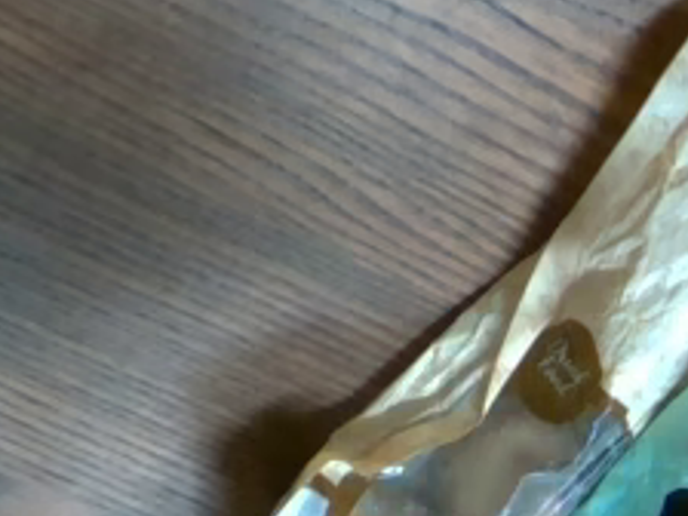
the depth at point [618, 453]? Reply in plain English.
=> Roughly 22.8 cm.
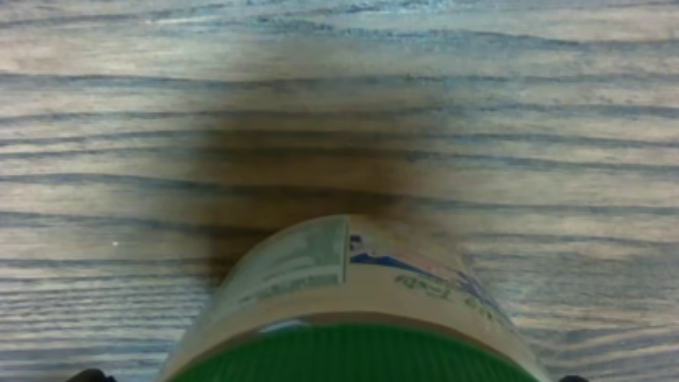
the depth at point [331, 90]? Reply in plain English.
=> Roughly 11.6 cm.
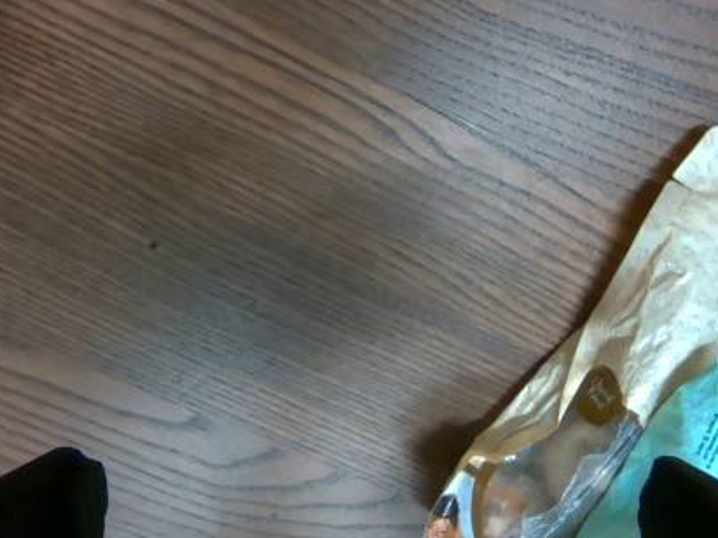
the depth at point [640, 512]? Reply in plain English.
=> Roughly 9.5 cm.
